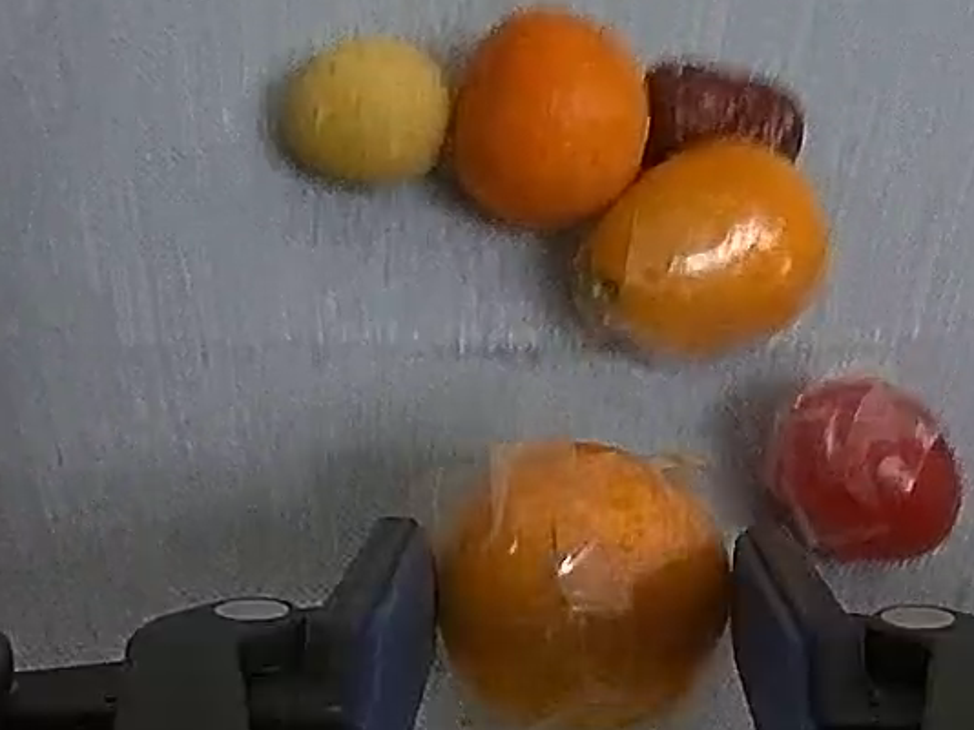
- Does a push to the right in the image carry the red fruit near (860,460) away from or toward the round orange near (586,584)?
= away from
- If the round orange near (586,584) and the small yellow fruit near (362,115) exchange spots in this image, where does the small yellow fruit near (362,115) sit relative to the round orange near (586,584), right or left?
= right
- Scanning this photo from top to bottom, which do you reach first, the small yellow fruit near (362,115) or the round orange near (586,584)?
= the small yellow fruit
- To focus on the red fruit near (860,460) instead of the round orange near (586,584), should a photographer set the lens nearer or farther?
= farther
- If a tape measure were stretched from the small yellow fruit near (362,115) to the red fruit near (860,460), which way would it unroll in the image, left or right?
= right
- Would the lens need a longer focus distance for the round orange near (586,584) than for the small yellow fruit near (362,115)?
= no
